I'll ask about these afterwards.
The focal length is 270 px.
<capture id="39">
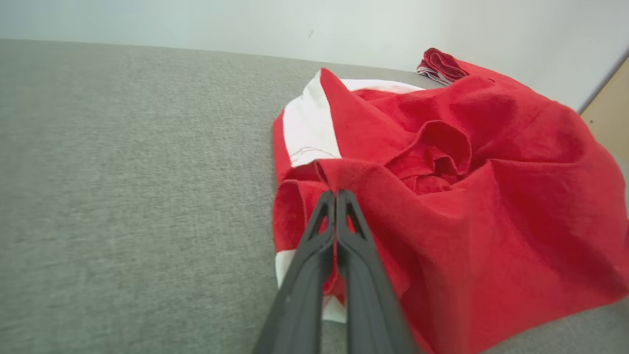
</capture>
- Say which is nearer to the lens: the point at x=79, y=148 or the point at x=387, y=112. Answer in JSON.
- {"result": "point at x=79, y=148"}
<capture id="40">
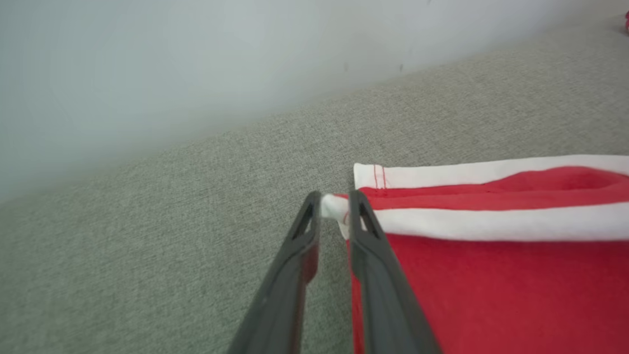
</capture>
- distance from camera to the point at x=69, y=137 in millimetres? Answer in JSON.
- {"result_mm": 257}
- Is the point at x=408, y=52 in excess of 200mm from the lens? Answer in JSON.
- {"result": true}
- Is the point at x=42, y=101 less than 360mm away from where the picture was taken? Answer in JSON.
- {"result": true}
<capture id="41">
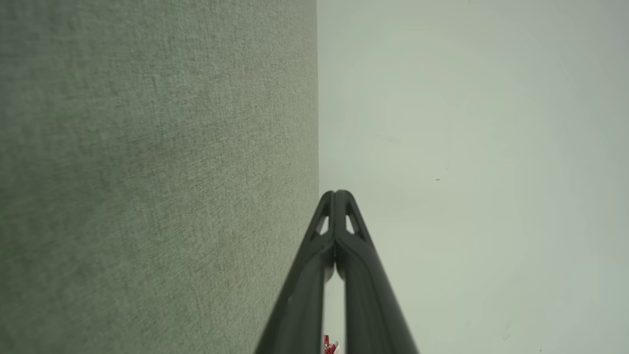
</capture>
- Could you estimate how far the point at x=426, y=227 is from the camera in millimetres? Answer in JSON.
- {"result_mm": 324}
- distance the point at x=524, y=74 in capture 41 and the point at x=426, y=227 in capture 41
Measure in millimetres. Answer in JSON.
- {"result_mm": 198}
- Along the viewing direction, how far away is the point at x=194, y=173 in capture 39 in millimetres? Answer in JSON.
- {"result_mm": 152}
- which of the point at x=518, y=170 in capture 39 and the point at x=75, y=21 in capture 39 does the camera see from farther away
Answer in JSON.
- {"result": "point at x=75, y=21 in capture 39"}
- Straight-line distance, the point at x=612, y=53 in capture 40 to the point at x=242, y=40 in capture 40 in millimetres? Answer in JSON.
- {"result_mm": 347}
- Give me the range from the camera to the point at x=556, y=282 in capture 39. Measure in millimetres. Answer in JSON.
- {"result_mm": 146}
